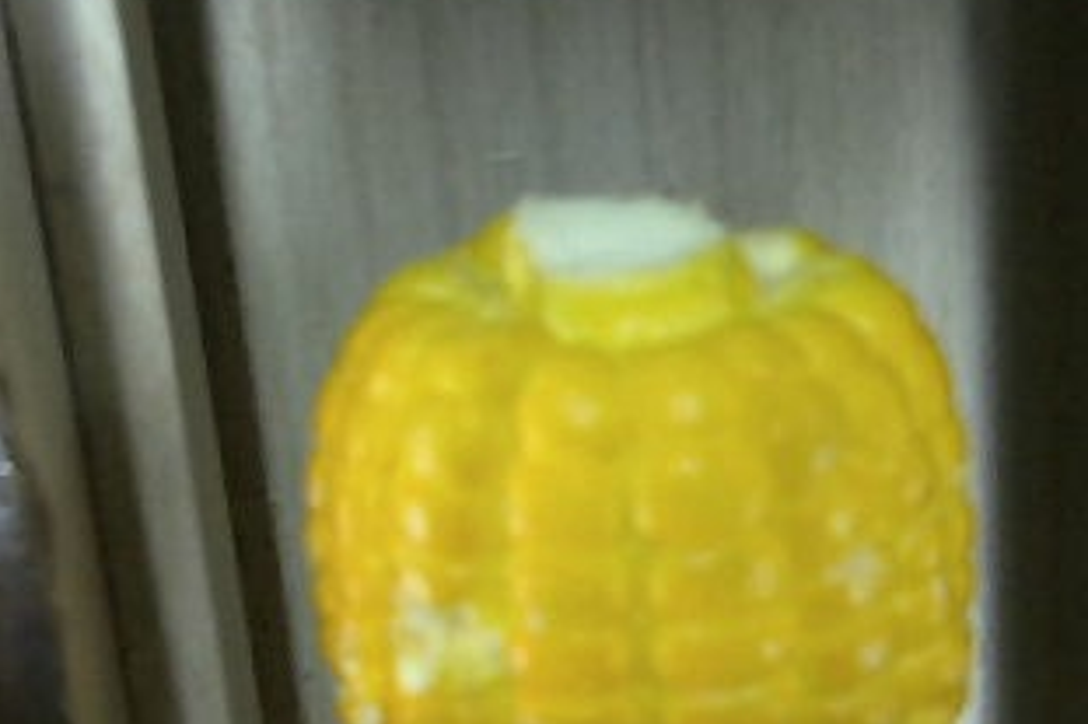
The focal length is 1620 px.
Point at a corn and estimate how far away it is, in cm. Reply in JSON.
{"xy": [641, 634], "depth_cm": 10.2}
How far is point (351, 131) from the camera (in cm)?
16.3
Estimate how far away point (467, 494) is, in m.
0.103
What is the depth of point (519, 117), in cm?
16.5
